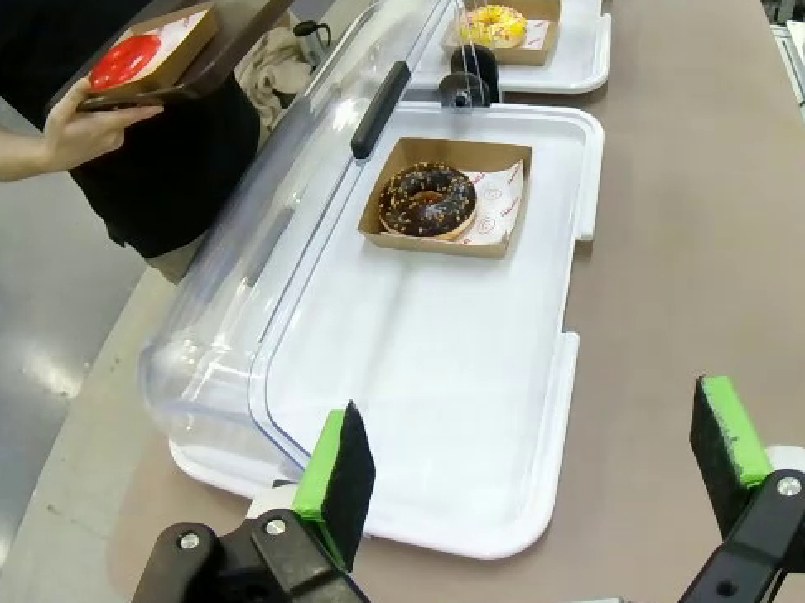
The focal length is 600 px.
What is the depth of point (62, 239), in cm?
191.6
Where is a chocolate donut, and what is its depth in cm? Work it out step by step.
Pixel: (428, 199)
Opposite edges: (378, 200), (476, 200)
Apparent size = 476 - 378 = 98 px
Actual size ≈ 9.3 cm
Distance from the camera = focal length × actual size / apparent size = 600 × 9.3 / 98 = 56.9 cm
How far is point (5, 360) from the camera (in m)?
1.56
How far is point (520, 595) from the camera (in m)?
0.35
